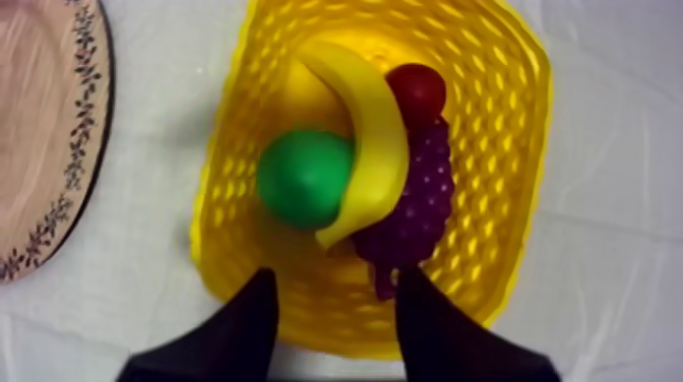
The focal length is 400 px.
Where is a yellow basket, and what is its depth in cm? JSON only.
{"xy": [512, 152], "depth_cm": 23.6}
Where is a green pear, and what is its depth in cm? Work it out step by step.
Location: (299, 181)
Edge pixels: (286, 223), (318, 130)
Size in the image = √((318 − 286)² + (223 − 130)²) = 98 px
True size ≈ 5.8 cm
Distance = focal length × true size / size in the image = 400 × 5.8 / 98 = 23.7 cm
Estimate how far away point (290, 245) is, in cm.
25.7
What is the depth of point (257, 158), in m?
0.242
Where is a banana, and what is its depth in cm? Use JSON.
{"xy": [368, 132], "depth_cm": 22.6}
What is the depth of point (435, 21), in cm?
24.5
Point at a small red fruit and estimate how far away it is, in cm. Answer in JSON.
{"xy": [417, 90], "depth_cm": 25.2}
